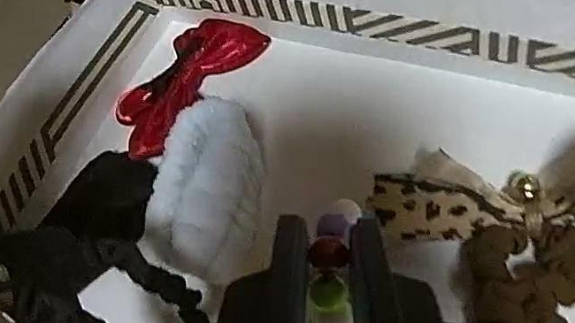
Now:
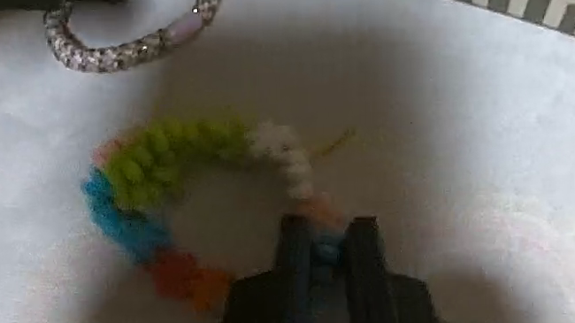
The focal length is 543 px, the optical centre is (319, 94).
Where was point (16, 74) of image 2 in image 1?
out of view
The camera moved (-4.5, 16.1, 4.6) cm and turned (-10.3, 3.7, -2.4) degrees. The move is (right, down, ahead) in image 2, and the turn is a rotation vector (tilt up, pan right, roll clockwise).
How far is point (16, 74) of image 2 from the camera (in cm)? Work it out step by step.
Match in image 1: out of view, so can't triangulate
Depth by eye ≈ 17.0 cm
